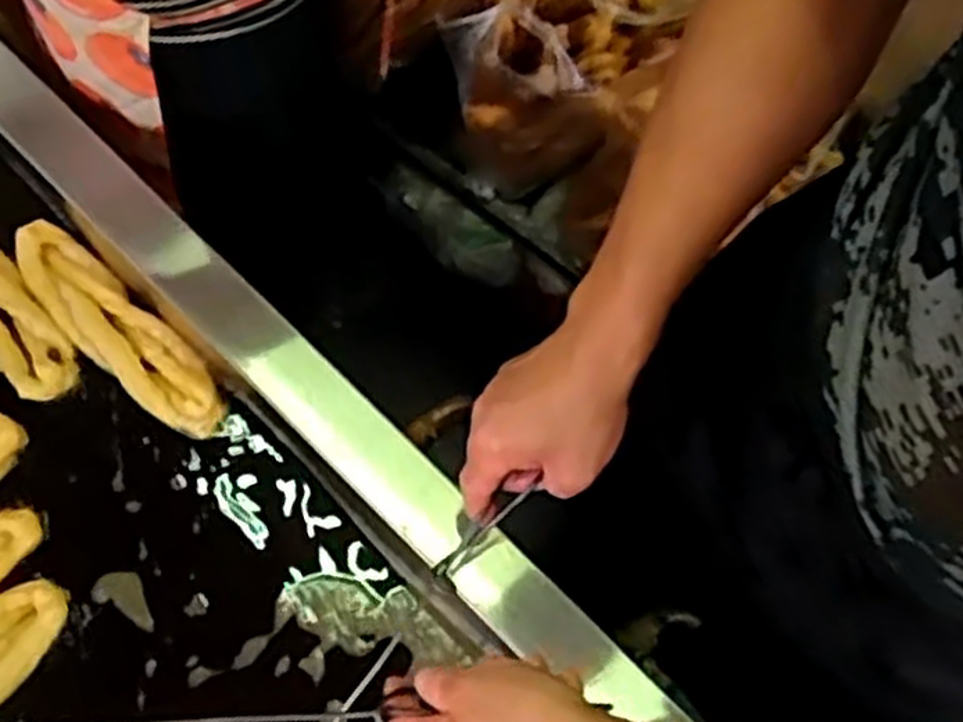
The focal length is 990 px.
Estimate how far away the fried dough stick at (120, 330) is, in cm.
87.4
